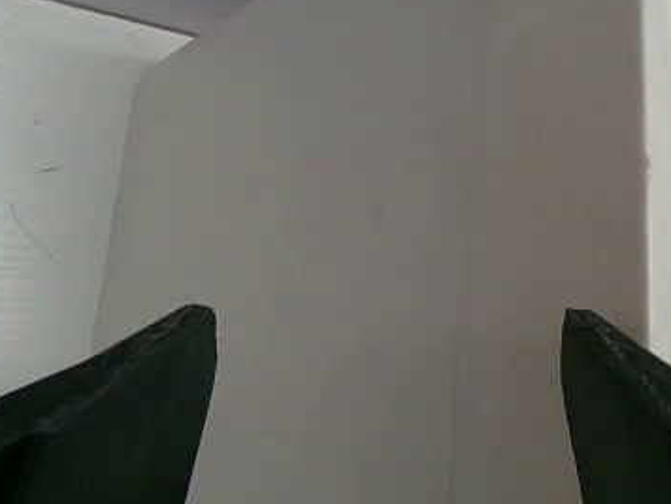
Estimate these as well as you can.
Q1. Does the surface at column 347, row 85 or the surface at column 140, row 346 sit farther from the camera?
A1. the surface at column 347, row 85

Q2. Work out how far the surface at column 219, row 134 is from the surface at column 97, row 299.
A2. around 4.5 in

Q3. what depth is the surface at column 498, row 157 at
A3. around 7.0 in

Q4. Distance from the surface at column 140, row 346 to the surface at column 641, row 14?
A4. around 4.8 in

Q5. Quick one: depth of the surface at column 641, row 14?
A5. around 6.1 in

